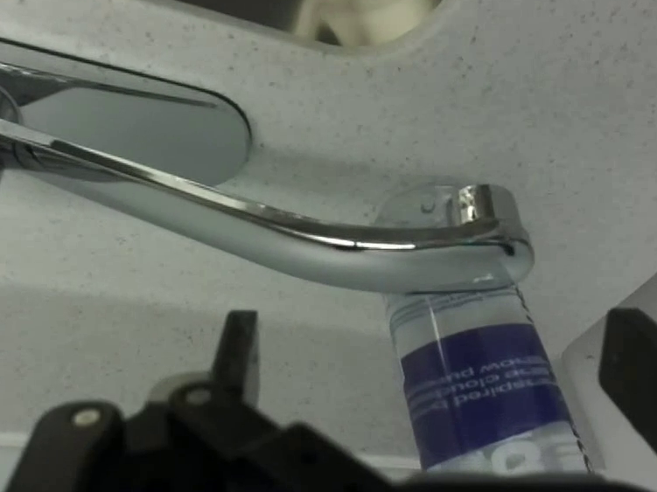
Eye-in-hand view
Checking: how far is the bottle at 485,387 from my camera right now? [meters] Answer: 0.316 meters
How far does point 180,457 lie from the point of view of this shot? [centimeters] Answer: 11.2 centimeters
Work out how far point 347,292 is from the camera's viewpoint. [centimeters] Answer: 43.8 centimeters
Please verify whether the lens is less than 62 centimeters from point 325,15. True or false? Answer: True
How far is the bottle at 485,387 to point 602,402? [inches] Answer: 9.9 inches
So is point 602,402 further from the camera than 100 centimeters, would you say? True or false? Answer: False
